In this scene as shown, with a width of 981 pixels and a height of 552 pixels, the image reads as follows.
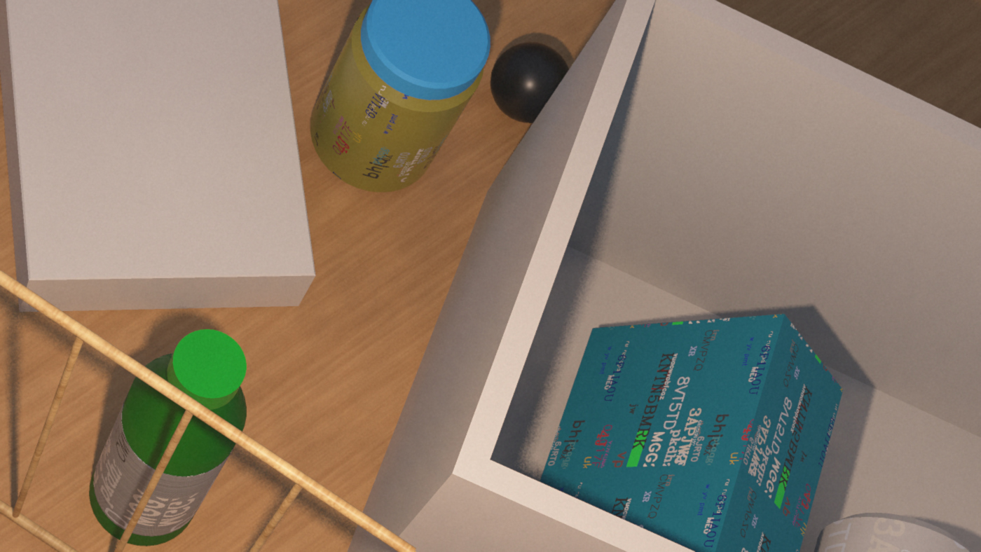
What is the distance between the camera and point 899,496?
3.727 feet

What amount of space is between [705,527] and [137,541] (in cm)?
25.9

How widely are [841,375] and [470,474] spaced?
0.39 metres

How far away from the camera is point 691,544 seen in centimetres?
95.7

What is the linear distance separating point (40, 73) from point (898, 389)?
471 mm

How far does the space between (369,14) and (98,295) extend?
7.24 inches

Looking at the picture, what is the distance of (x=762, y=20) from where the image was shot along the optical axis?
1.25 m

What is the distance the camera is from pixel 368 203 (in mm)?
1116

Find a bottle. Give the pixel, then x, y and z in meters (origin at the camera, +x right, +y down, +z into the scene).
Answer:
(151,431), at (-0.140, 0.064, 0.901)

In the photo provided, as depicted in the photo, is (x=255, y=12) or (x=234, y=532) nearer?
(x=234, y=532)

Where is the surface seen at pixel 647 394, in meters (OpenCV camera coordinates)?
(0.074, 0.056, 1.028)

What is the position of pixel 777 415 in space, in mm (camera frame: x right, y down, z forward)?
(131, 64, 999)

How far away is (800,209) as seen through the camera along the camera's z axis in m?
1.05

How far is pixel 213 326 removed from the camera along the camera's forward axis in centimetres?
106.0

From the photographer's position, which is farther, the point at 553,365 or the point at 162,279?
the point at 553,365

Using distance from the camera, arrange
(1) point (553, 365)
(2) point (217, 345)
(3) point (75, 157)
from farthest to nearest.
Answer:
(1) point (553, 365) → (3) point (75, 157) → (2) point (217, 345)

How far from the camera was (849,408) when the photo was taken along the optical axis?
1.15 metres

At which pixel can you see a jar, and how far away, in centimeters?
(399, 90), 103.2 centimeters

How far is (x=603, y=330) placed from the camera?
3.512 feet
